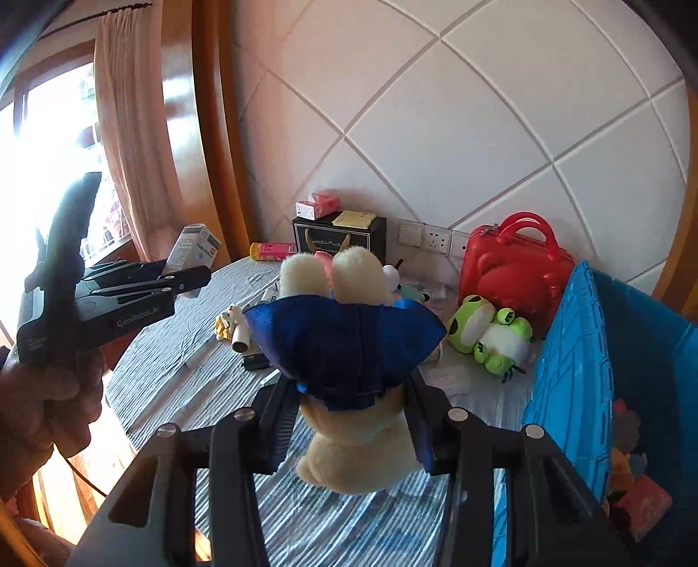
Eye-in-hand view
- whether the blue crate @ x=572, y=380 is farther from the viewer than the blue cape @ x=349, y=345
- Yes
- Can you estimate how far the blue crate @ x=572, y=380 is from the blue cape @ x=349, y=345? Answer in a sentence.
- Between the blue cape @ x=349, y=345 and the blue crate @ x=572, y=380, the distance is 314 millimeters.
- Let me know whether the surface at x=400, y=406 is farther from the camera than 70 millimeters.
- Yes
